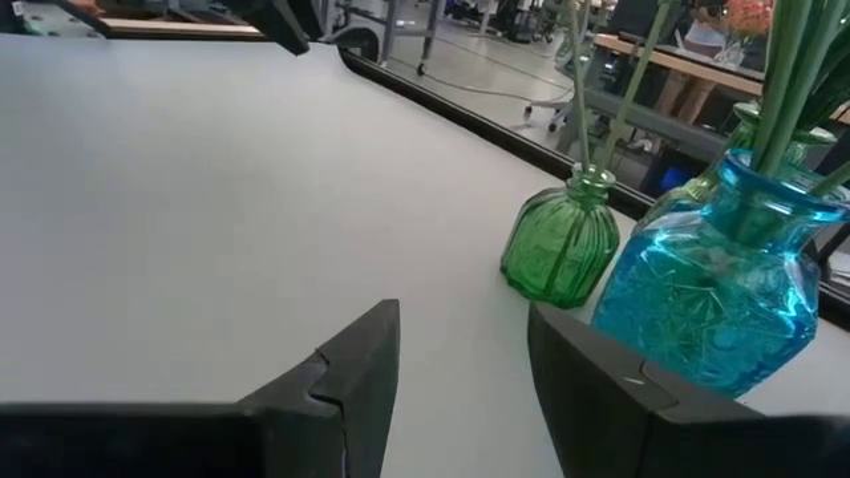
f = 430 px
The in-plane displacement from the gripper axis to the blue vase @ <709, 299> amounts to 9.5 cm to the right and 2.0 cm down.
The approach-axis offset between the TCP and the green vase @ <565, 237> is 13.9 cm.
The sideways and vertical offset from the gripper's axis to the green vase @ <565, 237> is 7.0 cm to the right and 3.0 cm down.
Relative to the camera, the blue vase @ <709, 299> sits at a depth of 15.8 cm.
